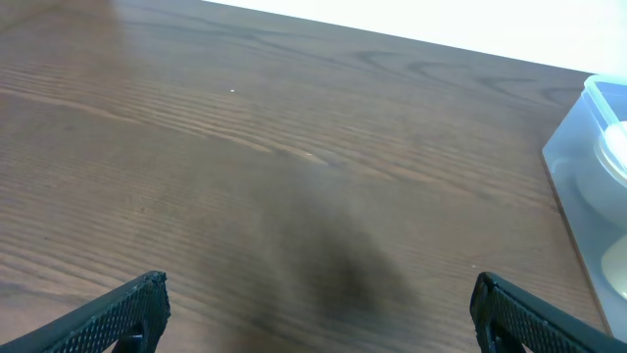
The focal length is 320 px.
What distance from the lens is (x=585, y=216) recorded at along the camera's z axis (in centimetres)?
30.9

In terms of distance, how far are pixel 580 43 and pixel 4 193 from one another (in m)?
0.79

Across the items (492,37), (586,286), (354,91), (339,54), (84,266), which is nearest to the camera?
(84,266)

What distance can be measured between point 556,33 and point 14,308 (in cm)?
75.3

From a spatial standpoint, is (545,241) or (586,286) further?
(545,241)

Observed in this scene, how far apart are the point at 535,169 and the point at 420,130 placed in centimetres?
13.9

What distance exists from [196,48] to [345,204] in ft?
1.14

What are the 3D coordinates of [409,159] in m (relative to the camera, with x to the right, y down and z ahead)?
(0.107, -0.020, 0.363)

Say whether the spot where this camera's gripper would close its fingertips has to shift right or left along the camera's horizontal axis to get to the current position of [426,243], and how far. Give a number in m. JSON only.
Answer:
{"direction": "right", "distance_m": 0.103}

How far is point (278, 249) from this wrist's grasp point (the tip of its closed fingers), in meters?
0.18

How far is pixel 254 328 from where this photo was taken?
0.760 ft

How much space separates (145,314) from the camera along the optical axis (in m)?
0.09

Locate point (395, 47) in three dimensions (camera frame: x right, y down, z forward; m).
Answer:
(0.135, -0.220, 0.540)

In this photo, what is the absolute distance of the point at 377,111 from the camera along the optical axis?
417mm

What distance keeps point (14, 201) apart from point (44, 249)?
6.7 cm

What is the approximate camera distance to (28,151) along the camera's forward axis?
320mm

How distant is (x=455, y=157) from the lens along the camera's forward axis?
37.1cm

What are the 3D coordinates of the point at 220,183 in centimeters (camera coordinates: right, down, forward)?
(-9.4, 0.7, 31.5)

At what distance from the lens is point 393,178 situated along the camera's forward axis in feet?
1.12

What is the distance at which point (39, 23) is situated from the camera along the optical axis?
1.602 feet

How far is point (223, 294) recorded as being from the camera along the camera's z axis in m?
0.24

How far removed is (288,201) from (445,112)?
259mm

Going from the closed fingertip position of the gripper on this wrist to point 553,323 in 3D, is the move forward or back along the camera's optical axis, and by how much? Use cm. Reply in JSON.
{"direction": "back", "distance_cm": 3.1}

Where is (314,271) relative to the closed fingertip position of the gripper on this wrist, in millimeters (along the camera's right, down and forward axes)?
(0, 45, 170)

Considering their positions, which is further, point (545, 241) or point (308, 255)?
point (545, 241)

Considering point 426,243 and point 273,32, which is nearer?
point 426,243

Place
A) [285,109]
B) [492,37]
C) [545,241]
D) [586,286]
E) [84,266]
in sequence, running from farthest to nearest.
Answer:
1. [492,37]
2. [285,109]
3. [545,241]
4. [586,286]
5. [84,266]
